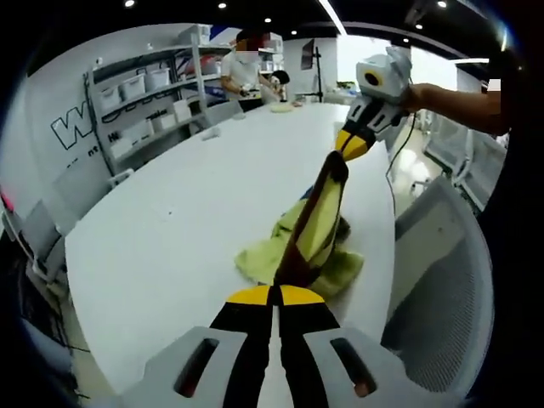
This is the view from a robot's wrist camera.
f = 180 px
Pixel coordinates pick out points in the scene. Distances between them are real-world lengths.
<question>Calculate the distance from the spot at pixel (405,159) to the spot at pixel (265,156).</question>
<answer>Around 267.2 cm.</answer>
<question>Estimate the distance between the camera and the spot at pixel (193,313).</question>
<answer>Around 26.0 cm.</answer>
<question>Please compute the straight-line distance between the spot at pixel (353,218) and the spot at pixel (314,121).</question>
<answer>Around 92.2 cm.</answer>
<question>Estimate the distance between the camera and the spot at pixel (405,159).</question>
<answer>Around 225.8 cm.</answer>
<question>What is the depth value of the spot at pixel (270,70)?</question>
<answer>Around 331.6 cm.</answer>
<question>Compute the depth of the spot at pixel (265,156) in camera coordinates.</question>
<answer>Around 70.6 cm.</answer>
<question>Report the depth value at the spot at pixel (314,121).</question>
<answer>Around 111.1 cm.</answer>
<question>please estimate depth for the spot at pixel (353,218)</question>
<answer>Around 41.0 cm.</answer>
